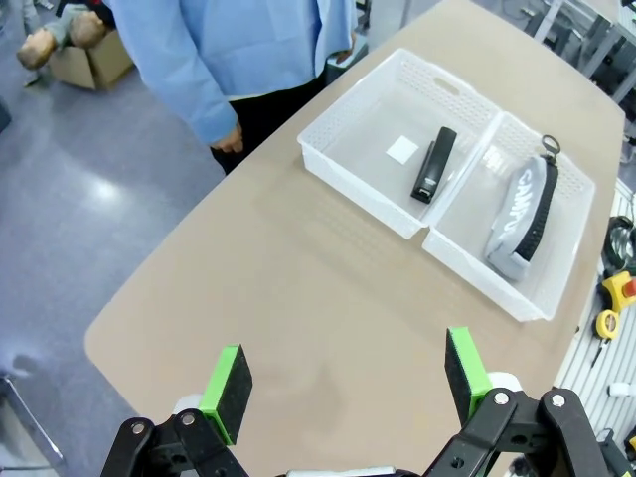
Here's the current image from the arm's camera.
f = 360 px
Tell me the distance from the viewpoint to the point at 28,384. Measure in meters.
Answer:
1.158
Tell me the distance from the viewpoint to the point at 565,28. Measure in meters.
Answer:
1.609
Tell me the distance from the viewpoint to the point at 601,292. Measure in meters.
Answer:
0.651
